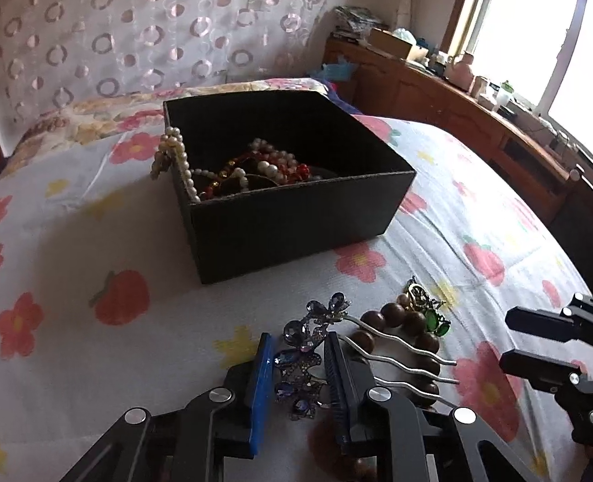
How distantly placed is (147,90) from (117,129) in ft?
3.535

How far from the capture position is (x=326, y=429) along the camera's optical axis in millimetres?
103

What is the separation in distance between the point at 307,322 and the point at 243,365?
0.043 metres

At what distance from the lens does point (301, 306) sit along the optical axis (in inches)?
5.73

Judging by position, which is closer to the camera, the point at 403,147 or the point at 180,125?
the point at 180,125

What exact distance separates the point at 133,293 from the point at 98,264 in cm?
3.6

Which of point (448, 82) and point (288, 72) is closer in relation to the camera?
point (448, 82)

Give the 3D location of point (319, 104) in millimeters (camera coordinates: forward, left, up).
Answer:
(216, -19, 115)

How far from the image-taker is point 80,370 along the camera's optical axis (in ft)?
0.317

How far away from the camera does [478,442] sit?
4.7cm

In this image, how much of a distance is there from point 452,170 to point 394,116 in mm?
1455

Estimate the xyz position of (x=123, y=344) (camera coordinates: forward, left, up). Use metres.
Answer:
(0.112, 0.085, -0.048)

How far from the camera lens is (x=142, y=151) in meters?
0.224

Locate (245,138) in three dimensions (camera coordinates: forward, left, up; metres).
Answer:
(0.218, 0.042, 0.084)

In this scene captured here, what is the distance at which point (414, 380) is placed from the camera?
121 mm

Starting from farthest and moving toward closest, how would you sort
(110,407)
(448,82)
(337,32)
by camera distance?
(337,32) > (448,82) > (110,407)

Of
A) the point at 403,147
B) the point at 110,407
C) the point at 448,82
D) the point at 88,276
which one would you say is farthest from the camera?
the point at 448,82

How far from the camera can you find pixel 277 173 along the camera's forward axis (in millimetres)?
176

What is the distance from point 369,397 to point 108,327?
0.416 ft

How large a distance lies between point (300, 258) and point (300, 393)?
8.1 cm

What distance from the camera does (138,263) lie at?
5.71 inches

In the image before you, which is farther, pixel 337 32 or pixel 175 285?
pixel 337 32

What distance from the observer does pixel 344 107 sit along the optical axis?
3.672 ft
